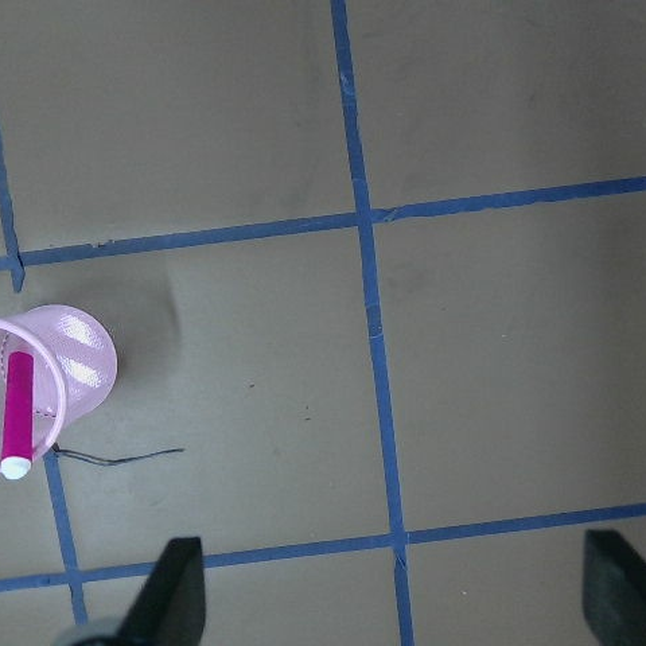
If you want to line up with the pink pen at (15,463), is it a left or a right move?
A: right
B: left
B
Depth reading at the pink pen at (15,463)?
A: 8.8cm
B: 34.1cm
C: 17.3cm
B
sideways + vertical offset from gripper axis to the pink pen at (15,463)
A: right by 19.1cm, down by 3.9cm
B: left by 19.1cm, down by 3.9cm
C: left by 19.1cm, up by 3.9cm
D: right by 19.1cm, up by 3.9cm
B
